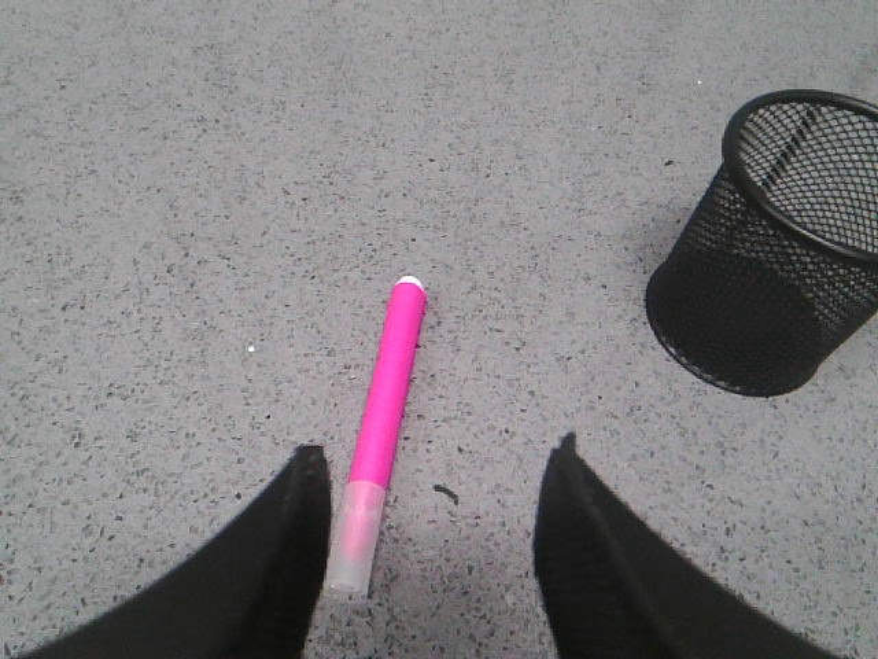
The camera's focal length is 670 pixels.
Is the pen at (386, 424) leftwards compared to the claw?
Options: No | Yes
Yes
Is the bin at (767, 260) leftwards compared to the claw?
Options: Yes | No
No
